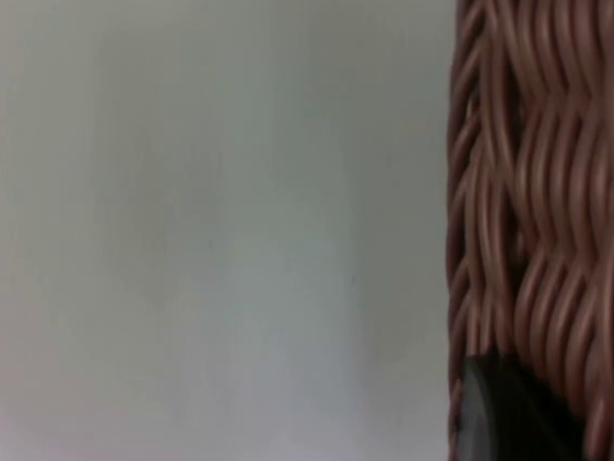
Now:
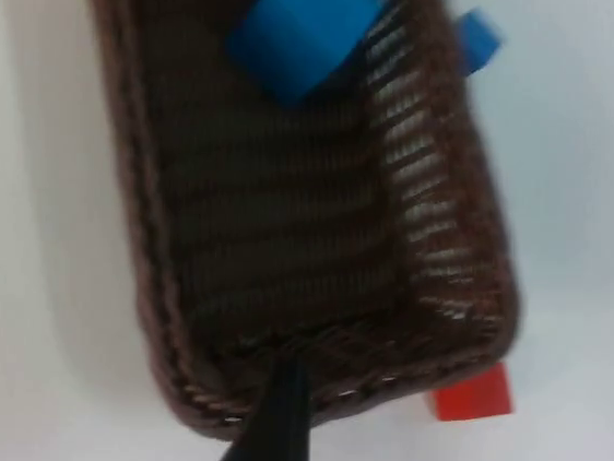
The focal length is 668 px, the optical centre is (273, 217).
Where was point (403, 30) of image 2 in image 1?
out of view
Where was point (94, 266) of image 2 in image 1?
[182, 140]
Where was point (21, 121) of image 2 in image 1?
out of view
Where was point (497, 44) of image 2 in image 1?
out of view
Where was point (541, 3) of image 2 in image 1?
out of view
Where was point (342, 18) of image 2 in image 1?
out of view
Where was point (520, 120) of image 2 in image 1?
out of view
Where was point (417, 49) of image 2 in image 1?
out of view
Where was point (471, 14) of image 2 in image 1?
out of view
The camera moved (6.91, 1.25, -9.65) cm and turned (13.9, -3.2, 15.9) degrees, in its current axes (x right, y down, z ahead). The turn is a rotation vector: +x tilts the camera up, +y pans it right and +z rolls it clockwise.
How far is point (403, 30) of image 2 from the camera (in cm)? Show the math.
Match in image 1: out of view, so can't triangulate
Depth ≈ 37.2 cm
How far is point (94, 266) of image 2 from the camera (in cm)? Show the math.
Match in image 1: (182, 140)
Lens distortion: small
Corrected for the turn = (182, 140) rotated by (-13.9, 3.2, -15.9) degrees = (224, 324)
Parallax in x = 224 − 94 = 130 px
Pixels from centre = 224 − 273 = -49 px
Depth = (focal length × move right − pixels from centre × move ahead) / parallax = (668 × 6.91 − (-49) × (-9.65)) / 130 = (4615.88 − 472.85) / 130 = 4143.03 / 130 = 31.9 cm
